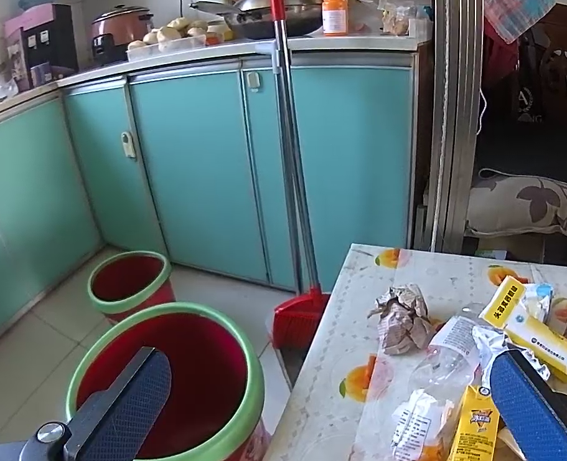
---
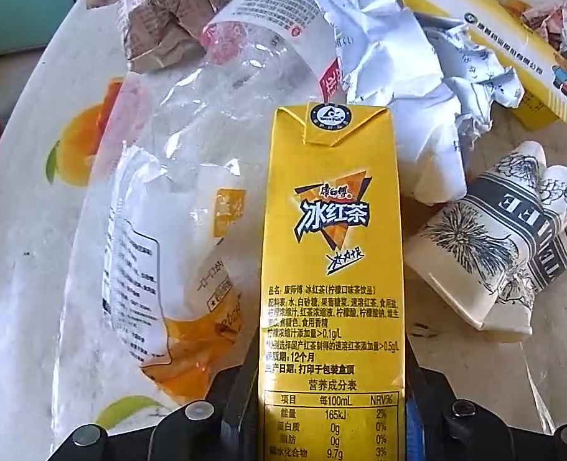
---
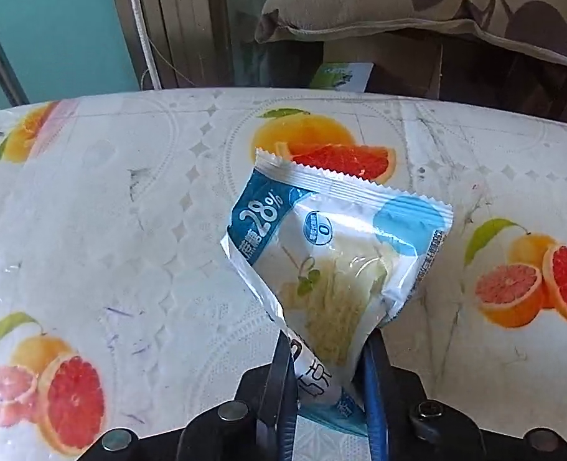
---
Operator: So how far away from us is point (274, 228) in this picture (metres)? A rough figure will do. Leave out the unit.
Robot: 0.12
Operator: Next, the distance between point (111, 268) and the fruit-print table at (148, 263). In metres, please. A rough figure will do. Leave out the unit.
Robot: 0.02
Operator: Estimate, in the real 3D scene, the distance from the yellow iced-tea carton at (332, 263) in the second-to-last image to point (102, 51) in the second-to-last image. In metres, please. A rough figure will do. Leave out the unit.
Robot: 0.21
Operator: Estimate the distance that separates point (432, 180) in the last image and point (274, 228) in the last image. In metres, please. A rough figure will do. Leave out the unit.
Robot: 0.10
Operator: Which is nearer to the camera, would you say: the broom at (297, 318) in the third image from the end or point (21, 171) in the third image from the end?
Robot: broom at (297, 318) in the third image from the end
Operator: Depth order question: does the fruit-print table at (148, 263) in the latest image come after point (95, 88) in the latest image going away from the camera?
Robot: No
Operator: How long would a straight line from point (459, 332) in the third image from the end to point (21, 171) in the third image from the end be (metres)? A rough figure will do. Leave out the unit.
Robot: 1.42
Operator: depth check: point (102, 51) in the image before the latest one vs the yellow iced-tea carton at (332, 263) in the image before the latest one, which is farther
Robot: point (102, 51) in the image before the latest one
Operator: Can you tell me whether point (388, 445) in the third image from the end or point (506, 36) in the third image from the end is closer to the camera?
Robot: point (388, 445) in the third image from the end
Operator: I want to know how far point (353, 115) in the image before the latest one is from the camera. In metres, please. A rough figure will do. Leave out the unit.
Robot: 0.11
